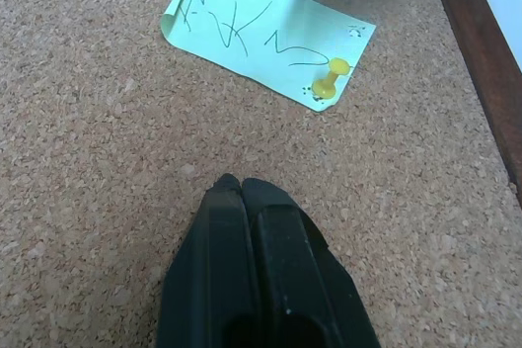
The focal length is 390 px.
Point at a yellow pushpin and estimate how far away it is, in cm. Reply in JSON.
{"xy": [324, 89], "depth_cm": 12.8}
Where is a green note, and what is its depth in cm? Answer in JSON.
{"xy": [230, 17], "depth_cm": 14.4}
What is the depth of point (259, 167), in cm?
11.2
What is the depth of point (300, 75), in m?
0.13
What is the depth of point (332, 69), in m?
0.12
